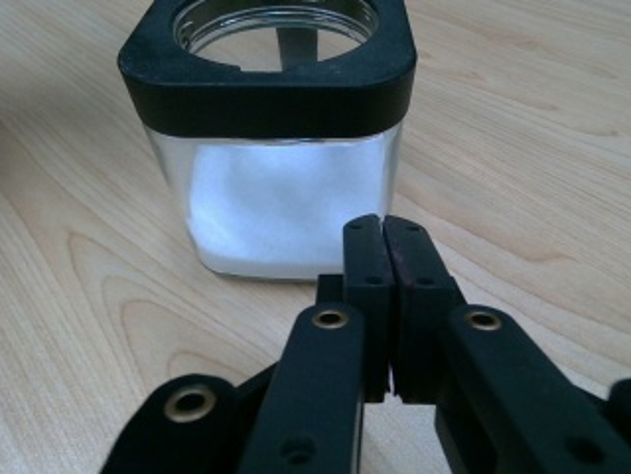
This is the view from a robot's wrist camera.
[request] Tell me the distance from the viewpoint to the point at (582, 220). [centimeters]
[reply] 17.3 cm
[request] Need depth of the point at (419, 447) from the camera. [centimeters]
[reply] 12.0 cm
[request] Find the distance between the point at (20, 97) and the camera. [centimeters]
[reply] 24.9 cm
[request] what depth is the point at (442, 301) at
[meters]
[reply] 0.075 m
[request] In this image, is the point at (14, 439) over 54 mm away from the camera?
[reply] yes
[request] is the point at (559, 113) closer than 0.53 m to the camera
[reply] yes
